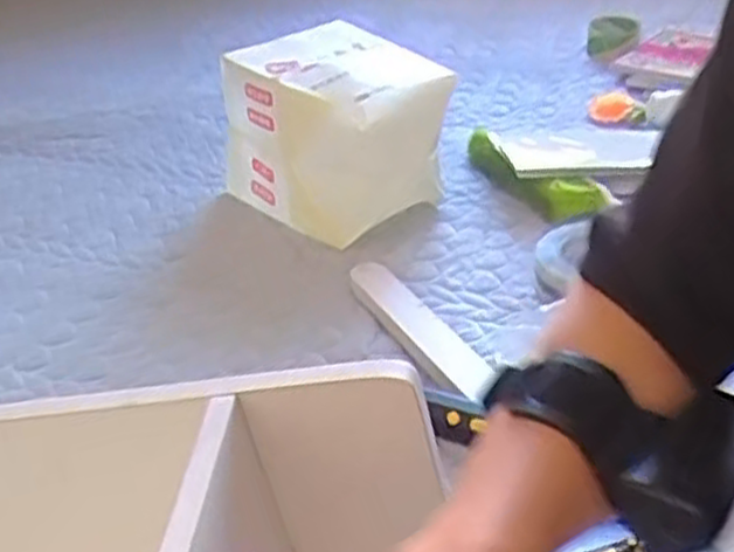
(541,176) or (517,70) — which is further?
(517,70)

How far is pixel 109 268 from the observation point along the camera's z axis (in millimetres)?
1016

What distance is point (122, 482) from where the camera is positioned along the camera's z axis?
0.440 m

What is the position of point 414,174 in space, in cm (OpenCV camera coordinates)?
(5.2, -11.0, 100.0)

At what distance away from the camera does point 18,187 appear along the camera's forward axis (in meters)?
1.137

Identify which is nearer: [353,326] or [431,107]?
[353,326]

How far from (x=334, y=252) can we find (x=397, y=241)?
2.76 inches

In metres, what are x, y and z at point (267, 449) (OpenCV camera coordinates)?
(-0.044, 0.076, 0.404)

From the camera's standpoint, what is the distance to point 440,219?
3.432 feet

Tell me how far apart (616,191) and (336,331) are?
0.403 m

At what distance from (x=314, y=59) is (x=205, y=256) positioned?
257 mm

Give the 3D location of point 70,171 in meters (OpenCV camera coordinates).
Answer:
(-0.386, -0.136, 1.189)

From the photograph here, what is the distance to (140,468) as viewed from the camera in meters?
0.433

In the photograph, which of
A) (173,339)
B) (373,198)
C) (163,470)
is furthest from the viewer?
(373,198)

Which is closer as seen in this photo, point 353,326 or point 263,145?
point 353,326

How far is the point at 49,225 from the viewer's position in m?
1.088

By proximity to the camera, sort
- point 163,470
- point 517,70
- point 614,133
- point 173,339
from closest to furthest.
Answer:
point 163,470 → point 173,339 → point 614,133 → point 517,70

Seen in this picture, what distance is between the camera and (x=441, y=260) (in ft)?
3.235

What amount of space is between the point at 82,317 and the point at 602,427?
2.291ft

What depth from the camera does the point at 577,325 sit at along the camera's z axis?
1.239 feet

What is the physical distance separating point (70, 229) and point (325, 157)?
1.114ft

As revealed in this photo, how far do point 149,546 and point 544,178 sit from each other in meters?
0.717

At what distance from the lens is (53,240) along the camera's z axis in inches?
41.88
